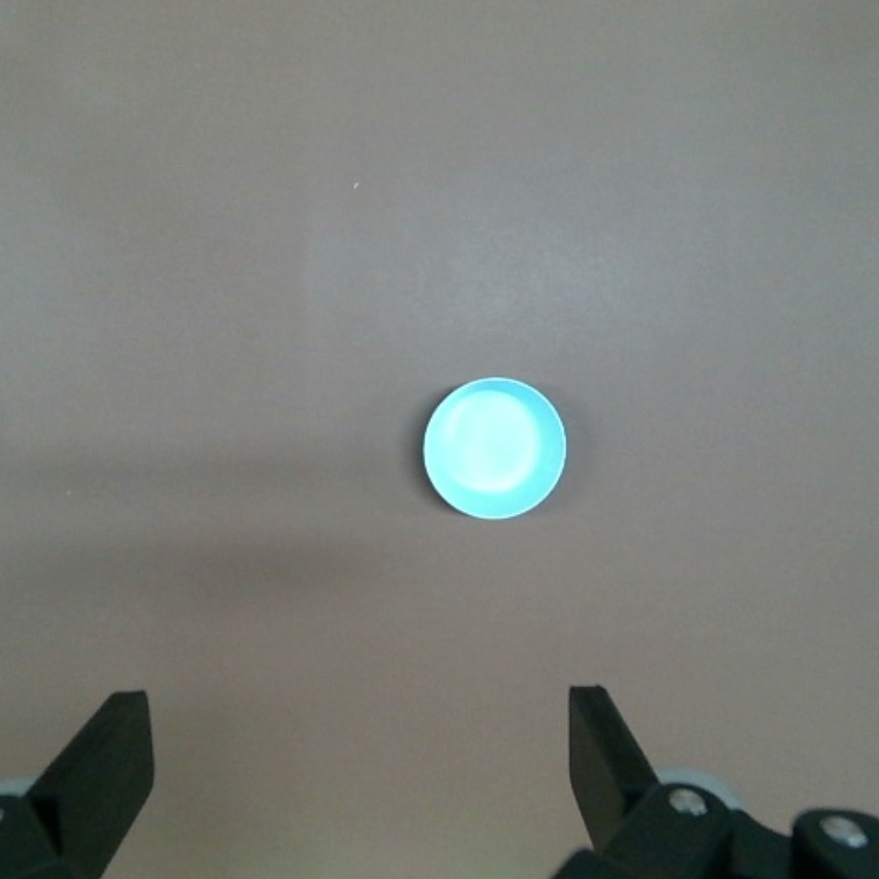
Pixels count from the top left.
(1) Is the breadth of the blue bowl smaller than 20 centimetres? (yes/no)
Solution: Yes.
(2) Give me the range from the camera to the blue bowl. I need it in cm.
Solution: Around 63.4 centimetres.
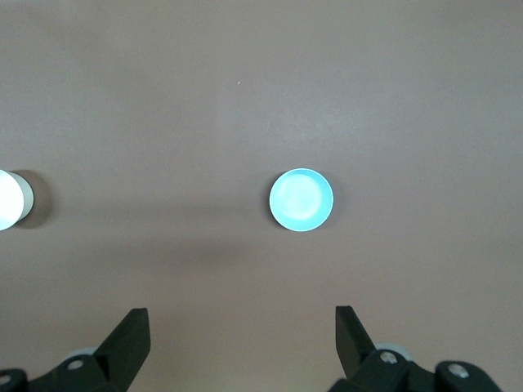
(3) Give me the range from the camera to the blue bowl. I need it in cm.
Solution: Around 63.5 centimetres.
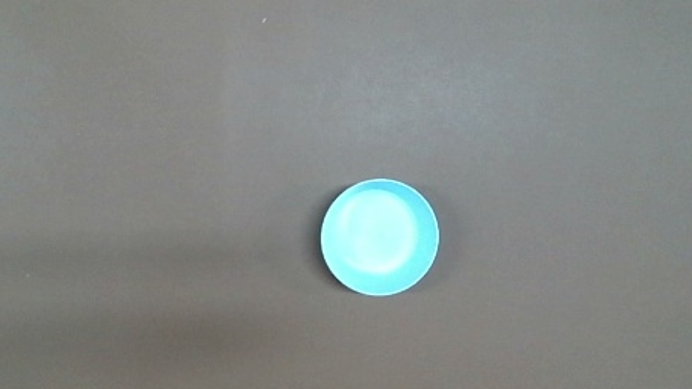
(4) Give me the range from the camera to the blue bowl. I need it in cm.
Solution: Around 63.4 centimetres.
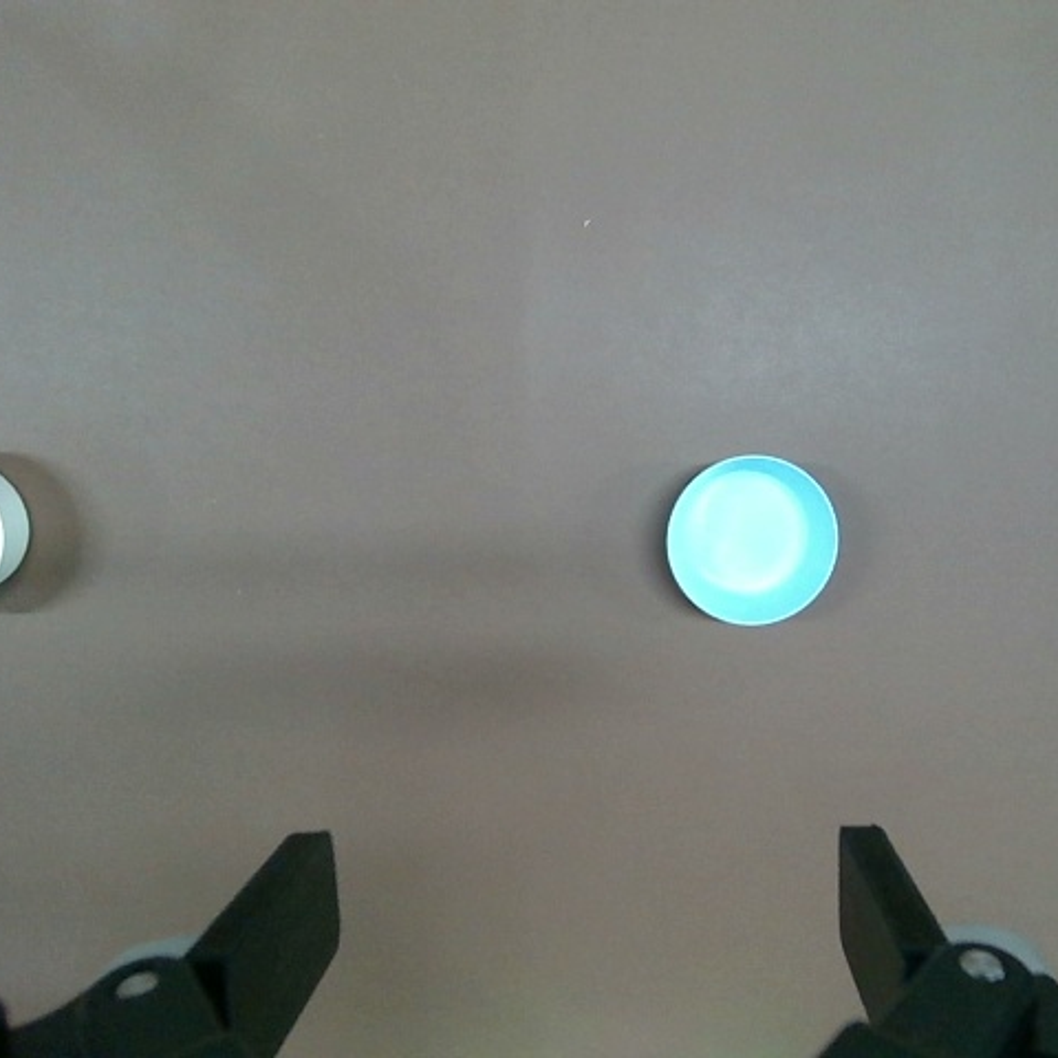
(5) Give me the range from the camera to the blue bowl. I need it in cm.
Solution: Around 63.4 centimetres.
